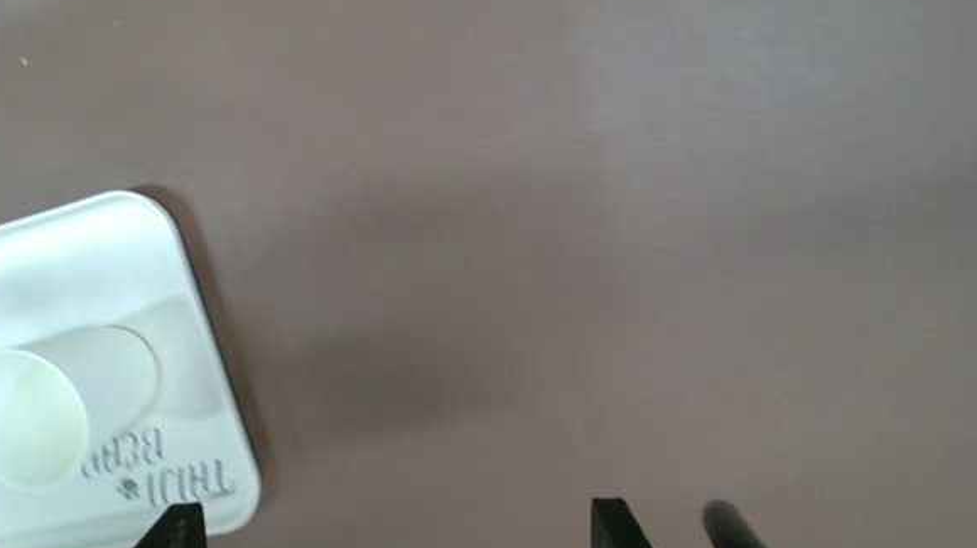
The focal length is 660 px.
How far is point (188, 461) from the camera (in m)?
0.414
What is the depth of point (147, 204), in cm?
38.2
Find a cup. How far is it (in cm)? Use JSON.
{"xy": [53, 397], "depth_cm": 33.7}
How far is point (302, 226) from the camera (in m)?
0.379
